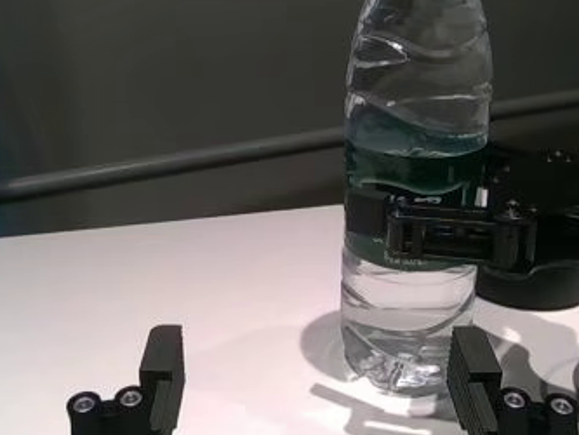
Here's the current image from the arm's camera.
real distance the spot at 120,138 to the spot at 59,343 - 23 inches
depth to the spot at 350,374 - 14 inches
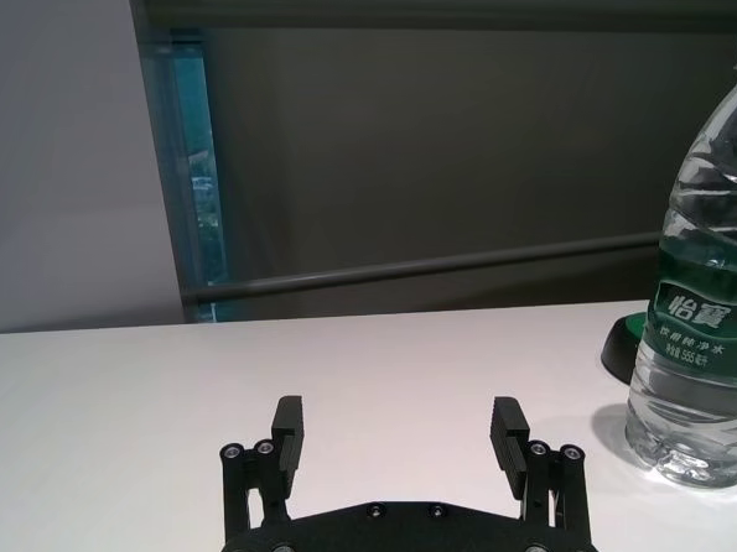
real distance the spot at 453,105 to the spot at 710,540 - 30 inches
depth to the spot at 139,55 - 16 inches
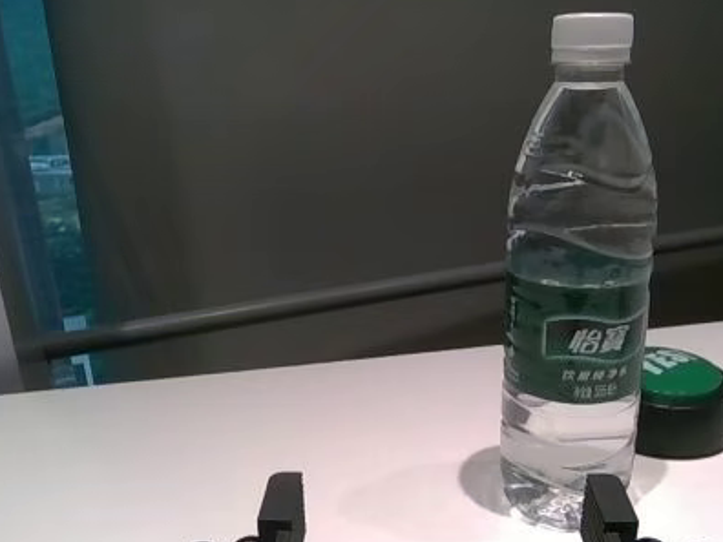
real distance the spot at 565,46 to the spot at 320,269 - 28 inches
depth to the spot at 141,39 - 32 inches
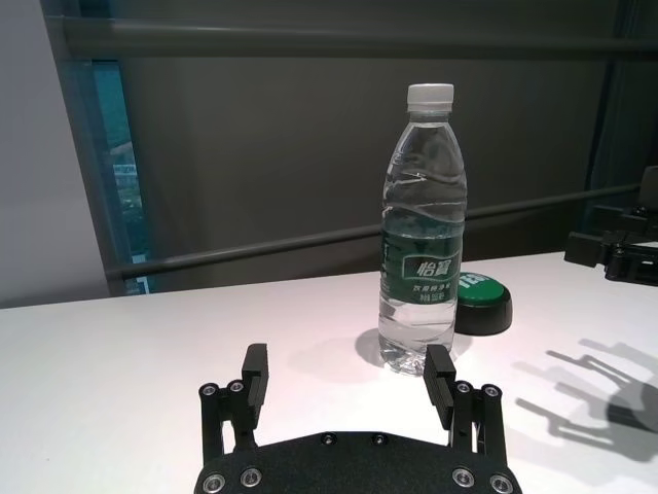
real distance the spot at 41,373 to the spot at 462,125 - 39 inches
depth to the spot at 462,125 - 40 inches
